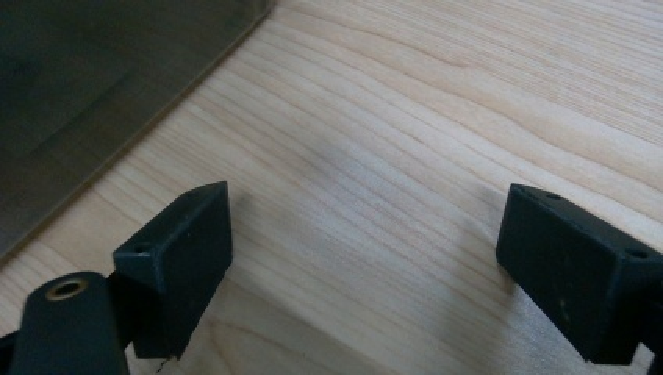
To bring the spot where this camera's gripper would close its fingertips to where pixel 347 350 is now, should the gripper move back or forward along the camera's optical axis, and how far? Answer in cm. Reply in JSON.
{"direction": "back", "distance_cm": 2.4}

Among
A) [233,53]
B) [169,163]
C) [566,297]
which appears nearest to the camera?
[566,297]

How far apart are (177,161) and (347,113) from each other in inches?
2.46

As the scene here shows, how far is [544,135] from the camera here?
0.121 meters

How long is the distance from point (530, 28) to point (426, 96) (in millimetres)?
64

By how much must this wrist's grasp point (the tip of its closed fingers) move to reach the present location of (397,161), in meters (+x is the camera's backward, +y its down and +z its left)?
(-0.003, -0.015, -0.014)

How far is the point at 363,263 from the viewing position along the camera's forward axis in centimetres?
9.9

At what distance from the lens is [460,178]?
0.112 meters

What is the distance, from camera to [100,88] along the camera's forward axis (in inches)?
3.60

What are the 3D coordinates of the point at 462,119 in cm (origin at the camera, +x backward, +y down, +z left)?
(-12.4, -2.5, -4.8)

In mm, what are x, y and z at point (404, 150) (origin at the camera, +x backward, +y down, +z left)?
(-118, -13, -25)

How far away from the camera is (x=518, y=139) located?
0.393 ft

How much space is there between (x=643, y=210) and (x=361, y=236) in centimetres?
9.0

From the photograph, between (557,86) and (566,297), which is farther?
(557,86)

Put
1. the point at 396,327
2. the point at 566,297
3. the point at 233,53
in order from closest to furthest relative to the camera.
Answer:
the point at 566,297
the point at 396,327
the point at 233,53

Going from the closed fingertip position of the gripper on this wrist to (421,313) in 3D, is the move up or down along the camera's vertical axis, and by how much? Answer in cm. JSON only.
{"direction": "down", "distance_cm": 2.8}

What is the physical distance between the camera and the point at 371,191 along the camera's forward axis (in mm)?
110

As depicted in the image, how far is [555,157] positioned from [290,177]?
0.091 metres

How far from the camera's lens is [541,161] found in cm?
11.5

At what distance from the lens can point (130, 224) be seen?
0.346 ft

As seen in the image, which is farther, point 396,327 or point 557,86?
point 557,86

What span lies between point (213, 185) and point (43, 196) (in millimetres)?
59

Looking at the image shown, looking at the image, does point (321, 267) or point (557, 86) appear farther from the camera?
point (557, 86)

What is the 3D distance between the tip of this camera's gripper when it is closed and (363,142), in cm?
2.3

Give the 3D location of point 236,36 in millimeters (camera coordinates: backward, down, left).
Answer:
(-142, -63, 39)

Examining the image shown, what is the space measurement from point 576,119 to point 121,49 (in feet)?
0.496

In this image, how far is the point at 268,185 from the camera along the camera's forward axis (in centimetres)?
11.2
